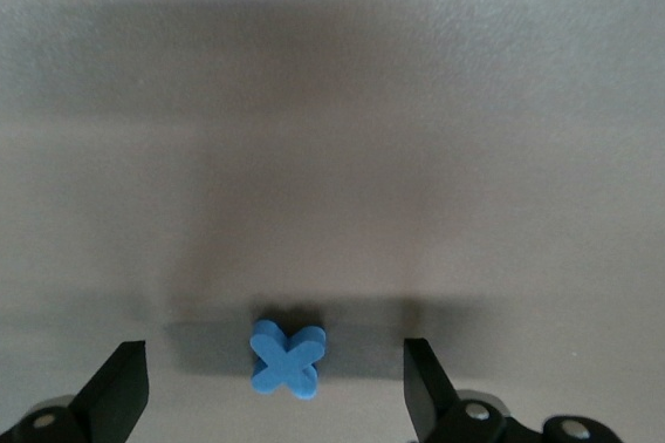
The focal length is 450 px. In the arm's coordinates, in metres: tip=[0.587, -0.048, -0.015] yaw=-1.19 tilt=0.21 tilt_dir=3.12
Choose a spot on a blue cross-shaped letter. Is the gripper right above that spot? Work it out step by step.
Blue cross-shaped letter: at (285, 359)
Where the gripper would land: (274, 349)
Error right in the picture: about 0.006 m
Error up in the picture: about 0.009 m (measured in the arm's xy plane; from this camera angle, the point appears below the landing spot)
Picture right, in the arm's axes = (cos(yaw), sin(yaw)) = (cos(-1.19), sin(-1.19)) = (0.372, -0.928)
Picture up, in the arm's axes = (-sin(yaw), cos(yaw)) = (0.928, 0.372)
Move = error right * picture right + error up * picture up = 0.006 * (0.372, -0.928) + 0.009 * (0.928, 0.372) = (0.011, -0.002) m
Goal = tip + move = (0.587, -0.048) + (0.011, -0.002) = (0.598, -0.050) m
Length of the move = sqrt(0.011^2 + (-0.002)^2) = 0.011 m
Lined up (within 0.02 m)? 0.011 < 0.02, so yes
